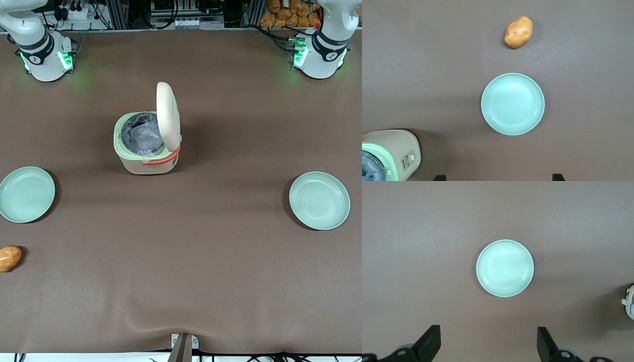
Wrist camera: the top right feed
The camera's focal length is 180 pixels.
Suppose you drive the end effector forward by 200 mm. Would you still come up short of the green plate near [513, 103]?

Yes

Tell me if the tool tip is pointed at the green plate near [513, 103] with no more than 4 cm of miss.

Yes

